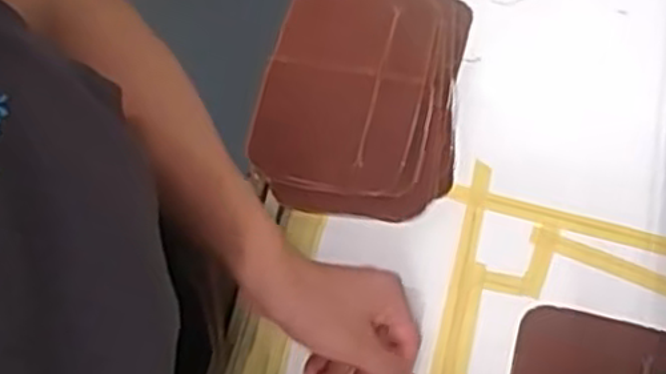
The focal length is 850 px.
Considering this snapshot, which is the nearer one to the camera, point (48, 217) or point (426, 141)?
point (48, 217)

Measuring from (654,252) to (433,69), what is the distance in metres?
0.226

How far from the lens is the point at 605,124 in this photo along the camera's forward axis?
700 mm

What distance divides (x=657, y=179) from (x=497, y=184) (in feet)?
0.424

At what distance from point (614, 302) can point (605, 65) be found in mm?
205

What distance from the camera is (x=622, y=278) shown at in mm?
654

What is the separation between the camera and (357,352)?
57.9cm

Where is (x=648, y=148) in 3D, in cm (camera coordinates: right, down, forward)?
(26.0, -3.2, 69.2)

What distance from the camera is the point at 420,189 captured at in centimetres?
67.7

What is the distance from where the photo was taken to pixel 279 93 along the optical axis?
0.703 metres

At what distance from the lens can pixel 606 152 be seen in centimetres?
69.1

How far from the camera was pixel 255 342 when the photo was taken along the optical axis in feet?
2.129

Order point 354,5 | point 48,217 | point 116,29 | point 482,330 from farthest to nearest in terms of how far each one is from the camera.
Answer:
point 354,5 > point 482,330 > point 116,29 > point 48,217

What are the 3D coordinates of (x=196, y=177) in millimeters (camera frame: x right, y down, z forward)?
(-82, -6, 522)

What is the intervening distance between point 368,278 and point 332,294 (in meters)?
0.031

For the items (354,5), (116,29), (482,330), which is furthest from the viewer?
(354,5)

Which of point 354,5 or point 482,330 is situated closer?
point 482,330

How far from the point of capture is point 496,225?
67.6 centimetres

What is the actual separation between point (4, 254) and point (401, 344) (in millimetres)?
341

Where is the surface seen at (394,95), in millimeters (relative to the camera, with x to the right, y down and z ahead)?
(51, -76, 692)

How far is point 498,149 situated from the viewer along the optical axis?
0.697 metres

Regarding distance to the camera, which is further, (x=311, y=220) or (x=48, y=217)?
(x=311, y=220)

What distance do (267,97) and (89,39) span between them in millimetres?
254
